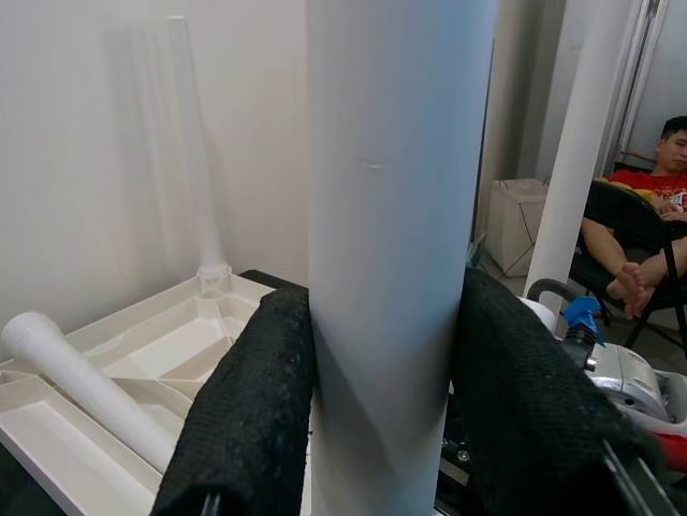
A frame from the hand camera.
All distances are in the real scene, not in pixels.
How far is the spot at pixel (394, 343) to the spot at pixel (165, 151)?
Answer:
They're about 25.9 inches apart.
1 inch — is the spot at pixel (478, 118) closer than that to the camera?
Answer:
No.
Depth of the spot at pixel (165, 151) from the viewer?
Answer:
I'd say 25.5 inches.
